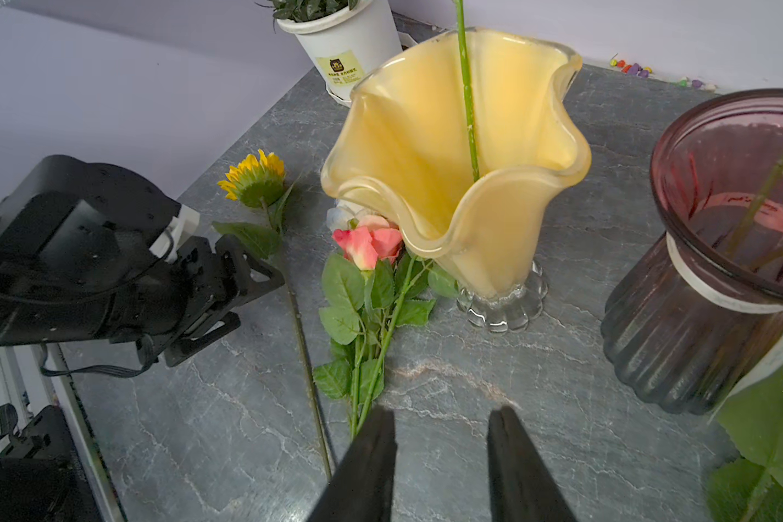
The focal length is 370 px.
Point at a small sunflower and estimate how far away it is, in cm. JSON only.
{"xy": [253, 184], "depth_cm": 49.2}
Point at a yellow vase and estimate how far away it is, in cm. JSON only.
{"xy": [399, 159], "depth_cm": 23.6}
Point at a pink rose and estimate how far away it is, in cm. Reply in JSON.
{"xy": [370, 244], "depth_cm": 36.9}
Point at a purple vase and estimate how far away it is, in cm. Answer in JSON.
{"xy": [685, 336], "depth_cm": 21.2}
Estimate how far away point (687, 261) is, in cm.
17.6
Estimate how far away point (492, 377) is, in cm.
33.8
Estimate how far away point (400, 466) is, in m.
0.321
